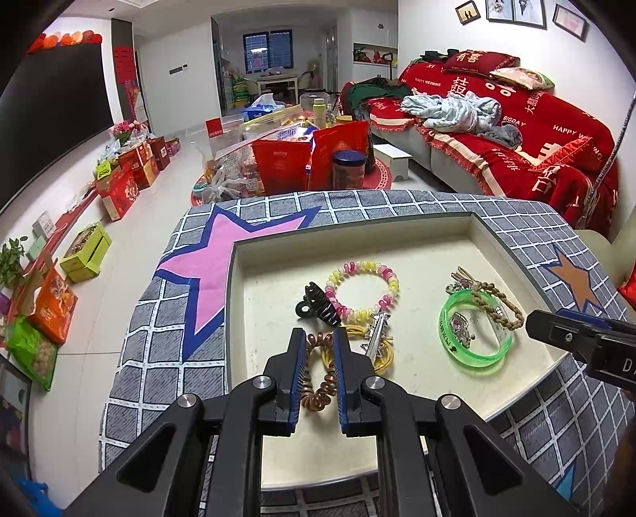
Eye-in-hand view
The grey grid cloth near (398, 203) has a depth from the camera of 340 millimetres.
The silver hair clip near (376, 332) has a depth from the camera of 179 millimetres.
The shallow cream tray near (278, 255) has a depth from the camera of 244 millimetres.
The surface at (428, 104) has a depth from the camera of 1222 millimetres.
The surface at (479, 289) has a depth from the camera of 196 millimetres.
